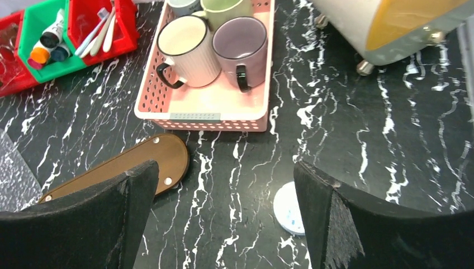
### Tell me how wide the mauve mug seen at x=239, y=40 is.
About 79 mm.

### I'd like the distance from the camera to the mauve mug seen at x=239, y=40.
About 392 mm.

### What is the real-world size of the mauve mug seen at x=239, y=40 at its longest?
About 115 mm.

